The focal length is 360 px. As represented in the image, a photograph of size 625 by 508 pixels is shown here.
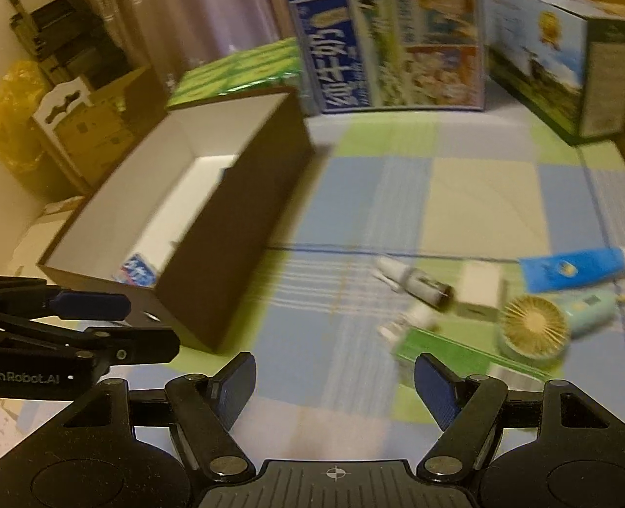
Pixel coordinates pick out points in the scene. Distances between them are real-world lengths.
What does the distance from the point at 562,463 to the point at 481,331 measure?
279 millimetres

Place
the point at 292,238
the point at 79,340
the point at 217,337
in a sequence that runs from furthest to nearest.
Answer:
the point at 292,238 > the point at 217,337 > the point at 79,340

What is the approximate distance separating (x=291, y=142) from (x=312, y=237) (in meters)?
0.140

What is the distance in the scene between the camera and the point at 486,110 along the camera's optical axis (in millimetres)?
521

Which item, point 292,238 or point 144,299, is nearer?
point 144,299

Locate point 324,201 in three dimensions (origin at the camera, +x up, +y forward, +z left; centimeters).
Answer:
(6.8, 47.1, -1.5)

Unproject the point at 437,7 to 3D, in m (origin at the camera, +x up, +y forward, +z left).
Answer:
(0.348, 0.407, -0.166)

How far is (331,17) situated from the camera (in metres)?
0.465

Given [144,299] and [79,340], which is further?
[144,299]

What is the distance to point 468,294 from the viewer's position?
30.5cm

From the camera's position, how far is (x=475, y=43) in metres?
0.431

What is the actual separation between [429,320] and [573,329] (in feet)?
0.436

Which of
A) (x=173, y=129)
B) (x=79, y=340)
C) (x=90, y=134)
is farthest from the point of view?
(x=90, y=134)

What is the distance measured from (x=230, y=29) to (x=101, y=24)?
80.9cm

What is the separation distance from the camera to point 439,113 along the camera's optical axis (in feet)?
1.774

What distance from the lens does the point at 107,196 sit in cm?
47.1

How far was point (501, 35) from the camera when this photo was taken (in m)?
0.479

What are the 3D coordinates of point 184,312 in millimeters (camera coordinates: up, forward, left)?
(-52, 315, 117)

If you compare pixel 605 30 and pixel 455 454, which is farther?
pixel 605 30

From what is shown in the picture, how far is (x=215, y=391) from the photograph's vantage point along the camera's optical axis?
0.093m

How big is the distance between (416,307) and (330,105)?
0.424 metres

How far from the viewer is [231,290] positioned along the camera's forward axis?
0.384 metres

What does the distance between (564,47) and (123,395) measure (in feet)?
1.807
